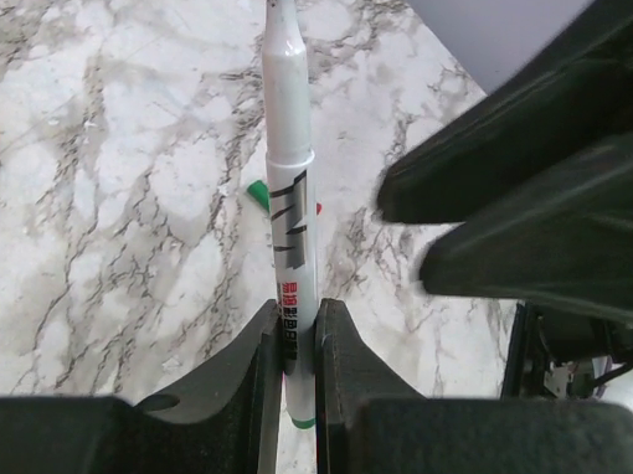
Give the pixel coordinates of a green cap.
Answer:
[258,192]

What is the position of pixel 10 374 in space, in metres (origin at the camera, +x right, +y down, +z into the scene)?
(-0.147, 0.066, 0.233)

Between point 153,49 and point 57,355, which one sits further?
point 153,49

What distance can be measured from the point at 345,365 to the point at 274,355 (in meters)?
0.023

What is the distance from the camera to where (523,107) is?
0.373ft

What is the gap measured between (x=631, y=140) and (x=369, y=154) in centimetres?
35.6

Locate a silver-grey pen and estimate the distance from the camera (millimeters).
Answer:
(288, 183), 96 millimeters

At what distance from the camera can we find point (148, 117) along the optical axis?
0.323m

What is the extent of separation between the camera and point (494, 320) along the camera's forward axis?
1.546 ft

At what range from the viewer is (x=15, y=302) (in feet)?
0.801

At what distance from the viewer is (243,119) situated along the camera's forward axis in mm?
370

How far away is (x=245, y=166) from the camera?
35.6 cm

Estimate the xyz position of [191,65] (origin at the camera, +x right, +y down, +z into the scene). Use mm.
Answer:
(-90, -125, 358)

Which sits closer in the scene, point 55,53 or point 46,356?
point 46,356

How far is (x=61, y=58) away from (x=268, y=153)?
270 mm

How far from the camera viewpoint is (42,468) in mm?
32

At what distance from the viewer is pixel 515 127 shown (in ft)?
0.383

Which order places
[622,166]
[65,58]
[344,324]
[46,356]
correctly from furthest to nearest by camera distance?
[65,58]
[46,356]
[344,324]
[622,166]

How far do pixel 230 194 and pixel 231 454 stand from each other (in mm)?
290
